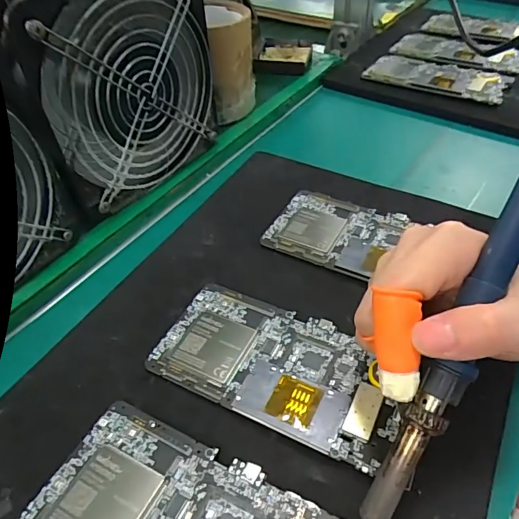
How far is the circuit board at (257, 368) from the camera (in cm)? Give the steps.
Edges: (170, 327), (396, 434)
Real size ≈ 14.5 cm
Size in the image = sqrt((396 - 170)^2 + (434 - 327)^2) = 250 px
Focal length ≈ 430 px
Depth = focal length * real size / size in the image = 430 * 14.5 / 250 = 24.9 cm
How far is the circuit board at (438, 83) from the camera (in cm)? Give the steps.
Edges: (371, 65), (505, 92)
Real size ≈ 15.7 cm
Size in the image = sqrt((505 - 371)^2 + (92 - 65)^2) = 137 px
Depth = focal length * real size / size in the image = 430 * 15.7 / 137 = 49.3 cm
